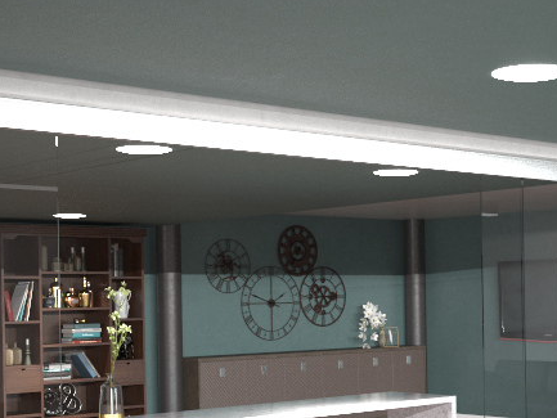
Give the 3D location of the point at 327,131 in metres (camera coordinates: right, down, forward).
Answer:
(0.19, -0.29, 4.37)

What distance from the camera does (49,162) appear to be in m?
3.76

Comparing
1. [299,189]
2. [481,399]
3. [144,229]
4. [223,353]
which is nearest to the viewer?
[299,189]

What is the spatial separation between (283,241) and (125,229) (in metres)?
2.20

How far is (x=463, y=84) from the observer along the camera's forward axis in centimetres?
375

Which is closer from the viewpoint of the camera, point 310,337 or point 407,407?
point 407,407

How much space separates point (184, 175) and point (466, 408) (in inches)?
264

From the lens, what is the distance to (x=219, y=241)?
11.2 meters

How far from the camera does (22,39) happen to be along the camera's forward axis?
10.3 ft

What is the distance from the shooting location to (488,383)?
16.3 feet

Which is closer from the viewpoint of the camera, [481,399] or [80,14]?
[80,14]

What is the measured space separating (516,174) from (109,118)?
6.76 ft

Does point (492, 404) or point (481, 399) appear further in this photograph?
point (481, 399)

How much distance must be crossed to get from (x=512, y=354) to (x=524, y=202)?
702 millimetres

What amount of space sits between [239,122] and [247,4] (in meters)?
1.39

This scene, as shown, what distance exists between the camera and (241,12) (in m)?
2.85

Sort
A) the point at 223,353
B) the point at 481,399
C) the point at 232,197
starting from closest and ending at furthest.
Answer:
the point at 232,197
the point at 223,353
the point at 481,399

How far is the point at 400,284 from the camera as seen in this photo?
1273cm

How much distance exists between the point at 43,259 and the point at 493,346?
217cm

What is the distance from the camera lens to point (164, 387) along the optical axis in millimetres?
10541

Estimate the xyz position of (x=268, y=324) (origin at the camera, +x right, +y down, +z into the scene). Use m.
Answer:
(-0.10, 1.17, 11.55)

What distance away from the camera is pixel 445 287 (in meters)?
12.5

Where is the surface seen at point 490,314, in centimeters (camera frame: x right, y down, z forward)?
(94, 47, 500)
